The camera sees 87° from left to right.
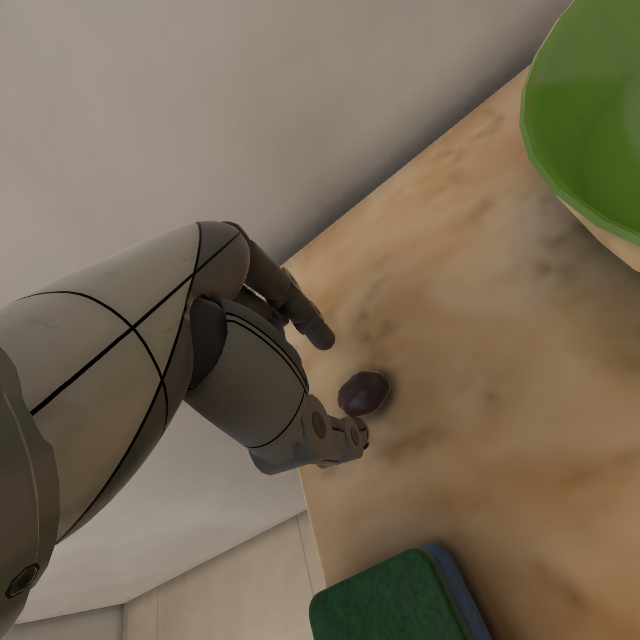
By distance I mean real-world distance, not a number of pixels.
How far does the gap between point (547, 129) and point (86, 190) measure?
0.298m

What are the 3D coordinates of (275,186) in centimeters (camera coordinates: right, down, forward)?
(-3.9, -11.7, 29.2)

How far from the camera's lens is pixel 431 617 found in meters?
0.126

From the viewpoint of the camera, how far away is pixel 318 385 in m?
0.242

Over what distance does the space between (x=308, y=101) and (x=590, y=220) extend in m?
0.215

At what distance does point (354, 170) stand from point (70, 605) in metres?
1.751

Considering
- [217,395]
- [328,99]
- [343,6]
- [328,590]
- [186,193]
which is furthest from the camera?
[186,193]

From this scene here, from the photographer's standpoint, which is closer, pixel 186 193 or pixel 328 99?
pixel 328 99

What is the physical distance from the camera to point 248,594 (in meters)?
1.163

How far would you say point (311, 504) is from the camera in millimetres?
206

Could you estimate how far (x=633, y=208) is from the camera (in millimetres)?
158

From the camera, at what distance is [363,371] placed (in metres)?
0.211

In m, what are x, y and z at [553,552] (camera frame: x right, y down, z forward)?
(0.096, 0.096, 0.138)

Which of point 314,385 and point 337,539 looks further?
point 314,385

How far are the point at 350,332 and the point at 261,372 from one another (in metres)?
0.161

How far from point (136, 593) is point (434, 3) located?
6.461 ft

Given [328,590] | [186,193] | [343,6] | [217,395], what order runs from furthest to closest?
[186,193], [343,6], [328,590], [217,395]

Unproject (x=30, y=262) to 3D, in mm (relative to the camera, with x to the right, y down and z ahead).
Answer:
(-242, -48, 280)

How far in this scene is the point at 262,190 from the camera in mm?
292

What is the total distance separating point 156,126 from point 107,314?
0.762ft

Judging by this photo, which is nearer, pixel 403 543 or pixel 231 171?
pixel 403 543

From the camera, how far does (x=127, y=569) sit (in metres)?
1.074

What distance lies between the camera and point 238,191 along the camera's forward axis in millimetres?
286
